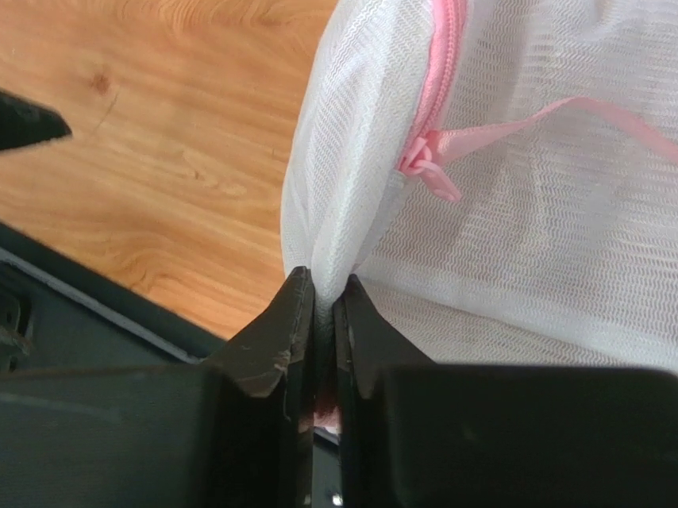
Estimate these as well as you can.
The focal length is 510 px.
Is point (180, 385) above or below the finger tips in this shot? Point (180, 385) appears below the finger tips in the shot.
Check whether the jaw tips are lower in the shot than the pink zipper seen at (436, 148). Yes.
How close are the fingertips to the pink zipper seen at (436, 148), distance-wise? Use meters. The fingertips are 0.050 m from the pink zipper seen at (436, 148).
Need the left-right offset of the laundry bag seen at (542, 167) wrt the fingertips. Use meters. I'd say 0.079 m to the right.
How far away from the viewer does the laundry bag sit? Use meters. It's roughly 0.187 m from the lens.
